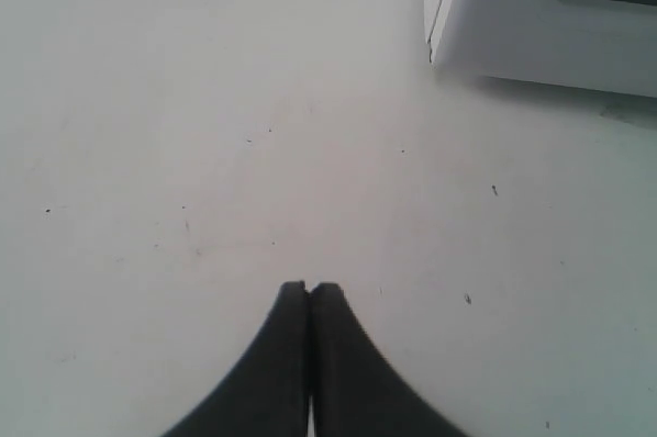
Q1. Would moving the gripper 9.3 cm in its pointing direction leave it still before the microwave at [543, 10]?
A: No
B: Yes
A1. B

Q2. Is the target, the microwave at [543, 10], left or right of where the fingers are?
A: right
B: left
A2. A

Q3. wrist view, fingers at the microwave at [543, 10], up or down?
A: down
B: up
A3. B

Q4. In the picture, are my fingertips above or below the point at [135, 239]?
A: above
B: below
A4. B

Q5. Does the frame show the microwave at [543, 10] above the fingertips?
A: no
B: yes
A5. B

